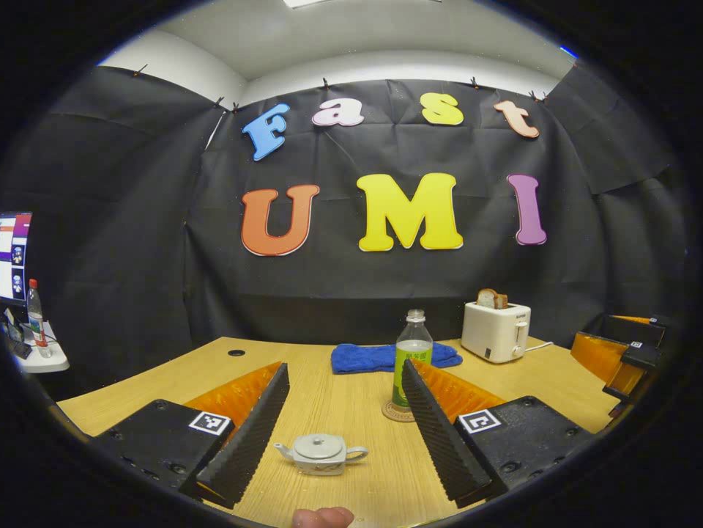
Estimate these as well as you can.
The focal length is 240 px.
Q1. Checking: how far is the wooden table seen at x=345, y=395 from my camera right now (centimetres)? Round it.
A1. 38 cm

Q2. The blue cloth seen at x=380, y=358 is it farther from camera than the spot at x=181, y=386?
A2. yes

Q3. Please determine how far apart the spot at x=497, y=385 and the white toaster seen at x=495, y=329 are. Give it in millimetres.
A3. 154 mm

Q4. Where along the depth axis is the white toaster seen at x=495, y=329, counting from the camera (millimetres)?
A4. 453 mm

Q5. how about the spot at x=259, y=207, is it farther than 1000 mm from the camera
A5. no

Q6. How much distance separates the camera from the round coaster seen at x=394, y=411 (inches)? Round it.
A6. 12 in

